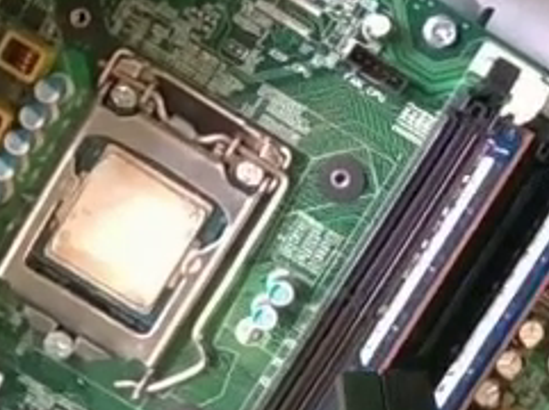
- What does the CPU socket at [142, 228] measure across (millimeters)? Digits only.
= 51
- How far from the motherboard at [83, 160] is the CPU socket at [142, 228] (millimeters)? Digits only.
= 22
